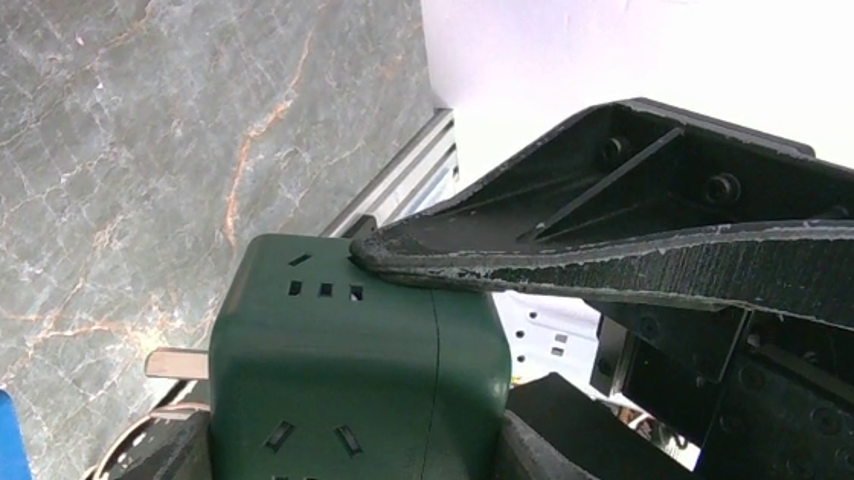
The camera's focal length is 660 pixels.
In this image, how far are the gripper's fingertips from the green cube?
0.032 meters
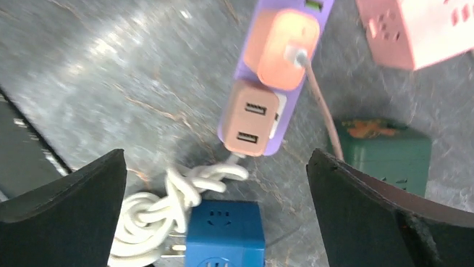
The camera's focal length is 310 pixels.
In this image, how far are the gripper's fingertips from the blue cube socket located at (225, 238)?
0.105 meters
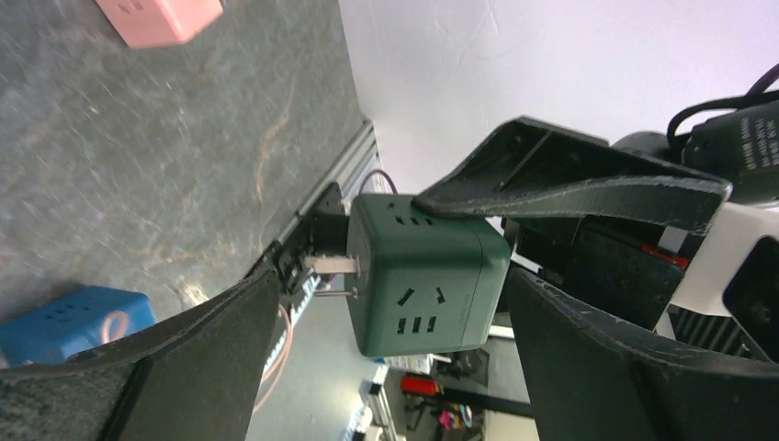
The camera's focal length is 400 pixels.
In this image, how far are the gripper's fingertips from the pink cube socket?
0.272 meters
